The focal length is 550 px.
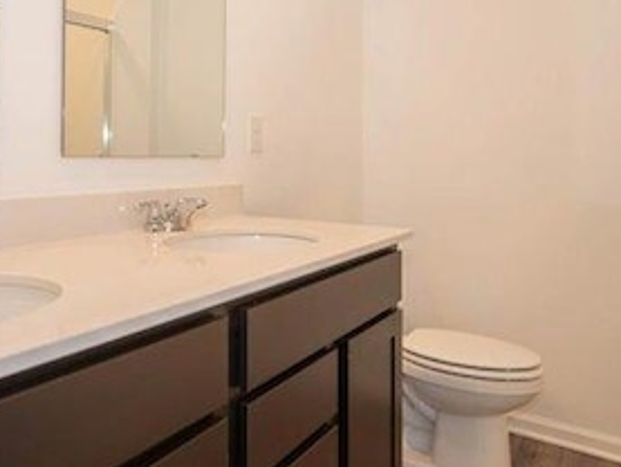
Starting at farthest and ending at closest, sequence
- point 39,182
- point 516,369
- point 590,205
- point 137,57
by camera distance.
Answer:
point 590,205
point 516,369
point 137,57
point 39,182

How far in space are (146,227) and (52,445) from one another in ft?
2.67

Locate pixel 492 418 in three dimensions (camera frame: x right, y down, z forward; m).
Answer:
(0.55, 0.57, 2.04)

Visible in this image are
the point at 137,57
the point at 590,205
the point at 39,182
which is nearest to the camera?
the point at 39,182

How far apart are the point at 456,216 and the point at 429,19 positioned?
850 mm

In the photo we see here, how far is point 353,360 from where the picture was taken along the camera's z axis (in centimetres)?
127

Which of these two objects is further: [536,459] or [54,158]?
[536,459]

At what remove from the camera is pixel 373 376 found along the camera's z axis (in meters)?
1.38

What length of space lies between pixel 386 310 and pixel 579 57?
1393mm

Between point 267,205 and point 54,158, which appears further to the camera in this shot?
point 267,205

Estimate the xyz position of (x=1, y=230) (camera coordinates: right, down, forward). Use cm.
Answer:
(-62, -1, 103)

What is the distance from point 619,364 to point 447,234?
72cm

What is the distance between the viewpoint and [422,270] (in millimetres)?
2554

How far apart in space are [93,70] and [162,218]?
408 millimetres

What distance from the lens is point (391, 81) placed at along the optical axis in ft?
8.23

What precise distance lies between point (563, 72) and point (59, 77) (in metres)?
1.86

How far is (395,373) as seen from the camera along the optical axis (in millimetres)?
1512

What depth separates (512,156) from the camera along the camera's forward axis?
235 cm

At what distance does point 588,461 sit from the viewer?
7.61 feet

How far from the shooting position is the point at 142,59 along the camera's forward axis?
140cm

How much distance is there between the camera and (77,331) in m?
0.60

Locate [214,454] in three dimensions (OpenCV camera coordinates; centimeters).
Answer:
(-15, 31, 86)
